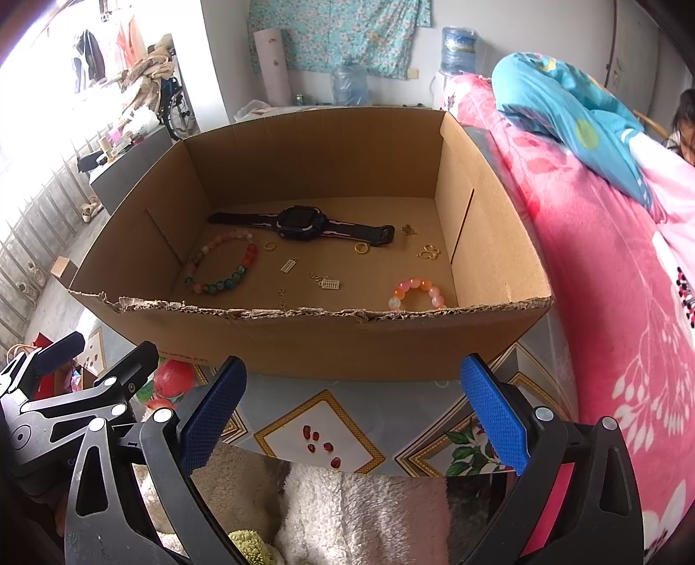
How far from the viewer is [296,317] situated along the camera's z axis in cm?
9.8

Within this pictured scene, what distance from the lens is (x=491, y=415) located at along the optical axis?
0.255ft

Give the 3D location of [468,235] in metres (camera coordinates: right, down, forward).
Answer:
(0.087, -0.040, 0.192)

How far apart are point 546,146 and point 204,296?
0.527 metres

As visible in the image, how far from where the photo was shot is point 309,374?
17.6 centimetres

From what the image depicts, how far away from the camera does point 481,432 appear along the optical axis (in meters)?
0.159

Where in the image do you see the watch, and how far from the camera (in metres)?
[302, 224], 0.266 metres

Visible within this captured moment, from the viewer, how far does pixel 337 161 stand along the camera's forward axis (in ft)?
0.883

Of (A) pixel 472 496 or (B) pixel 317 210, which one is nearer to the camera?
(A) pixel 472 496

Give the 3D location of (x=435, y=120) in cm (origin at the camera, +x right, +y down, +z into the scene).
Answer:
(7.9, -16.5, 22.1)

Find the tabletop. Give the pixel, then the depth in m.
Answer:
(391,404), 0.179 m

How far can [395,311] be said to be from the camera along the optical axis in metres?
0.219

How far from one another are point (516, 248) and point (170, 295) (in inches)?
12.32

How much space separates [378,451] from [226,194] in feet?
1.080

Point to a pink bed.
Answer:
[608, 283]

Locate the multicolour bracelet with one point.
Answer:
[222, 263]

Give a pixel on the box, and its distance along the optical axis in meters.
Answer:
[348,343], 0.119 meters

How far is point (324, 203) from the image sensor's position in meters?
0.304

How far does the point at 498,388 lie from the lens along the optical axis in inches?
3.11

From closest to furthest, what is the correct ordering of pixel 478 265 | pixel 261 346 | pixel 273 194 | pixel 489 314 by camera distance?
pixel 489 314 < pixel 261 346 < pixel 478 265 < pixel 273 194

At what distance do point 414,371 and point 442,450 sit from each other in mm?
66

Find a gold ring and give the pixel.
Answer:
(361,248)

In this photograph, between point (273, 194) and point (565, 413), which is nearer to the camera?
point (565, 413)
